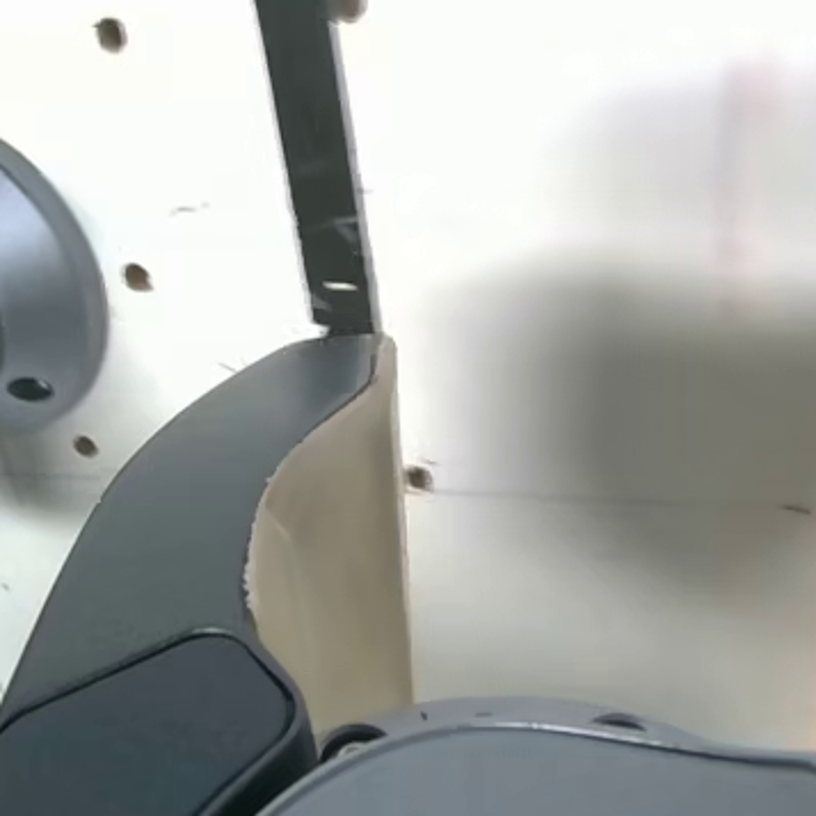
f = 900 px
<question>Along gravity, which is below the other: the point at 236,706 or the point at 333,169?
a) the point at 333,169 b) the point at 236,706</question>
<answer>a) the point at 333,169</answer>
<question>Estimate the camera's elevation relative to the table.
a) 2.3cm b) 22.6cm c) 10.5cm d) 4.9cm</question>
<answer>b) 22.6cm</answer>
